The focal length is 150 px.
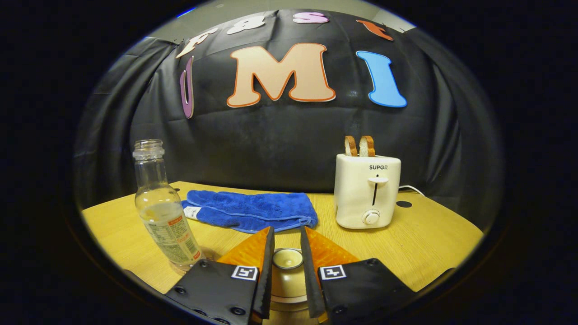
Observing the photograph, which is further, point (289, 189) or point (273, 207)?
point (289, 189)

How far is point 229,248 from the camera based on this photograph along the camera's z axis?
7.91 inches

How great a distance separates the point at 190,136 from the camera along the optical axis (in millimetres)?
515

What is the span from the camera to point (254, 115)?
1.474ft

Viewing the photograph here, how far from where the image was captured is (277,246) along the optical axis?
0.220 metres

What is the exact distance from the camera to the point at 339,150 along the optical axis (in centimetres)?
44.5

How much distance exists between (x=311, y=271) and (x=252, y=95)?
515 mm

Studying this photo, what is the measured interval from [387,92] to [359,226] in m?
0.492

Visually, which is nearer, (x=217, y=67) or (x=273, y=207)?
(x=273, y=207)

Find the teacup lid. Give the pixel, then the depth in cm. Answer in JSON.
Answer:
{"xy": [287, 259], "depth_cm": 9.9}

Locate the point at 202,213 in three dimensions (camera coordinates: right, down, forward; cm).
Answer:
(-21.1, 13.2, 29.0)

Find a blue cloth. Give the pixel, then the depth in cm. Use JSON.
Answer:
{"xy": [250, 209], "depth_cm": 32.0}

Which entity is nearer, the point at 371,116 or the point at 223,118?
the point at 371,116

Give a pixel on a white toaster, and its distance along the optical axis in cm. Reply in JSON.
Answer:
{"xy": [366, 189], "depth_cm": 23.3}

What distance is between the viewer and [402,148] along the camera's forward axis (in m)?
0.388

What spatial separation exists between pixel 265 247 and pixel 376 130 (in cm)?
48.0

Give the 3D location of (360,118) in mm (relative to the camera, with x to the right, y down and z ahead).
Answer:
(232, -177, 404)

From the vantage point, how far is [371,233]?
235 mm

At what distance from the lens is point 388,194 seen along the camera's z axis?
0.220 meters

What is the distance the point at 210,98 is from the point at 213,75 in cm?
12.5
